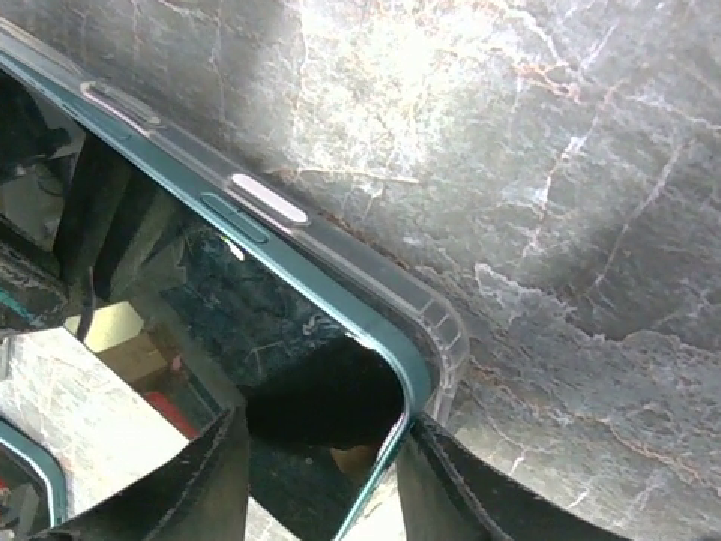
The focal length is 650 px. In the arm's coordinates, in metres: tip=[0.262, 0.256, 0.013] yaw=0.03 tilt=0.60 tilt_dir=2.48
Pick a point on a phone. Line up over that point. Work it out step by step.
Phone: pixel (242, 320)
Going straight down, the gripper lands at: (327, 419)
Gap right in the image: about -0.019 m
Gap up in the image: about 0.023 m
Image right, in the arm's axes = (cos(yaw), sin(yaw)) = (cos(0.03), sin(0.03)) = (1.000, 0.030)
Image up, in the arm's axes = (-sin(yaw), cos(yaw)) = (-0.030, 1.000)
Move = gap right * image right + gap up * image up = -0.019 * (1.000, 0.030) + 0.023 * (-0.030, 1.000) = (-0.020, 0.022) m
Target = tip + move = (0.262, 0.256) + (-0.020, 0.022) = (0.242, 0.278) m
Length of the move = sqrt((-0.020)^2 + 0.022^2) = 0.030 m
Already lined up (within 0.02 m)? 0.030 >= 0.02, so no
